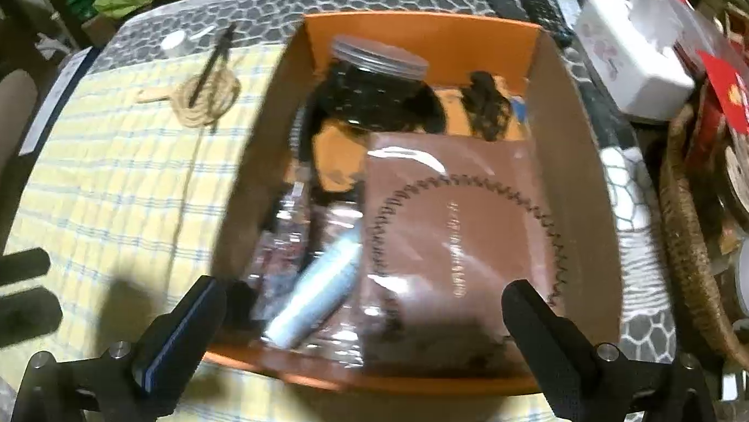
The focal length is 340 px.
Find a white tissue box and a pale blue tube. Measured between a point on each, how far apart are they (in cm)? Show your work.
White tissue box: at (628, 59), depth ≈ 27.2 cm
Pale blue tube: at (318, 289), depth ≈ 22.2 cm
Offset across the image ≈ 39.0 cm
Depth offset = 27.2 - 22.2 = 5.0 cm
Straight-line distance = √(offset across the image² + depth offset²) = √(39.0² + 5.0²) = 39.3 cm
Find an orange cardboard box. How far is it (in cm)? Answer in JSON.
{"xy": [579, 168], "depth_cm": 21.9}
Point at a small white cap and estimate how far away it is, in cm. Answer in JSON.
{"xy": [174, 41], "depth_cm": 41.5}
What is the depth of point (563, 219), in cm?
23.6
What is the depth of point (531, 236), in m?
0.212
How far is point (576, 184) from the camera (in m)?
0.223
